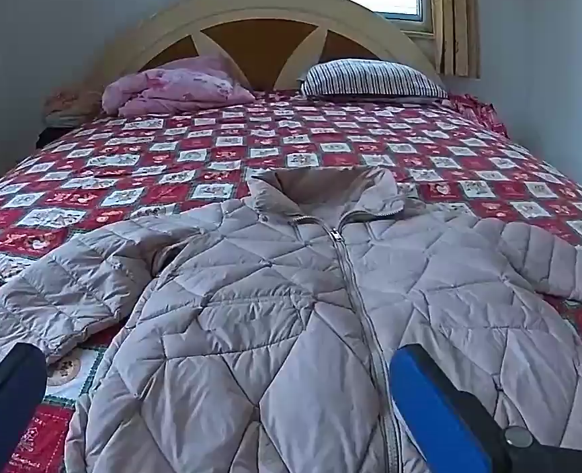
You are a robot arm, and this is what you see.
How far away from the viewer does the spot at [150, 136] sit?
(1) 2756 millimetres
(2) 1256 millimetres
2
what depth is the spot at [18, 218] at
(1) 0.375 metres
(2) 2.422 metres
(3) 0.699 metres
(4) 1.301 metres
3
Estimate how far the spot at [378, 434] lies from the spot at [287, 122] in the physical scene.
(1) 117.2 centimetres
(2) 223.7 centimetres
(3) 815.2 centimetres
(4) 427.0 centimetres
1
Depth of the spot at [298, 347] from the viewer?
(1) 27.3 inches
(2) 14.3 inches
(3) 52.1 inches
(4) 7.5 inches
2
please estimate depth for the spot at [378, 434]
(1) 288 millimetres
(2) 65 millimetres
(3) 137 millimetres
1
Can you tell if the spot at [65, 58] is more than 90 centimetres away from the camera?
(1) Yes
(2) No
1
